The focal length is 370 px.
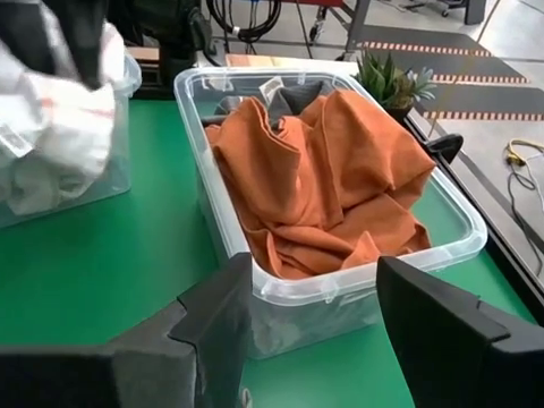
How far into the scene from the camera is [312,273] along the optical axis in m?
0.269

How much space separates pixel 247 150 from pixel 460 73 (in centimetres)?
342.0

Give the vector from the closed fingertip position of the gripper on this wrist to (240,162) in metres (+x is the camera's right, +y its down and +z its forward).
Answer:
(-0.035, -0.047, 0.146)

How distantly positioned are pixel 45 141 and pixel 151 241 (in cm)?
14.4

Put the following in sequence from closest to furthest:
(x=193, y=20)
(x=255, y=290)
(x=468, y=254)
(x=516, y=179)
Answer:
(x=255, y=290) → (x=468, y=254) → (x=193, y=20) → (x=516, y=179)

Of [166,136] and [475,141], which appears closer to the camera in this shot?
[166,136]

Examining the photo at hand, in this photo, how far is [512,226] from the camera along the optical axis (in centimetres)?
181.6

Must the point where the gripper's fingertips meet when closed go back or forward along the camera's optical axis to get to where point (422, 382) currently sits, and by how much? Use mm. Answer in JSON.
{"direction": "back", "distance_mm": 31}

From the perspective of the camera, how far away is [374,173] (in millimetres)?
290

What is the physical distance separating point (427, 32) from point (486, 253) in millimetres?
3919

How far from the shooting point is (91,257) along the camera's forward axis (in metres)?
0.364

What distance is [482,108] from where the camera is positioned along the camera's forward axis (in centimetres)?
267.8

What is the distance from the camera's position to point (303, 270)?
27.0 centimetres

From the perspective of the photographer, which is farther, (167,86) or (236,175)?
(167,86)

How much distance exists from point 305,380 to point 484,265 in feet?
0.900

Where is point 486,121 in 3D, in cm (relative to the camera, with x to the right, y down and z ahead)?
(152.1, -58.2, 253.4)

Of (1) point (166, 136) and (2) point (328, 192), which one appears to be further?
(1) point (166, 136)

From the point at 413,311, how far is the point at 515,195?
7.660 feet

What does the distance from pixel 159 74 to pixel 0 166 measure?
0.337 metres

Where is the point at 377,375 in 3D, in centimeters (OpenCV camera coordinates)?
(9.5, 15.4, 32.5)

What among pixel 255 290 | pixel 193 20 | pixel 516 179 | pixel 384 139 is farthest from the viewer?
pixel 516 179

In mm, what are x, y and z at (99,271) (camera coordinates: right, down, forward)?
(-166, 65, 356)

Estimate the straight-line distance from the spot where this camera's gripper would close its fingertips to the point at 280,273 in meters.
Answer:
0.157

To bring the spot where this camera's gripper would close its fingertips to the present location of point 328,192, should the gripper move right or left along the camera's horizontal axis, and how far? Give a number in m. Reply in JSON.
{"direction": "right", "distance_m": 0.033}

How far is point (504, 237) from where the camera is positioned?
0.453 meters

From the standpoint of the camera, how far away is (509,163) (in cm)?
221.0

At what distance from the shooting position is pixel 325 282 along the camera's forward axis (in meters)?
0.206
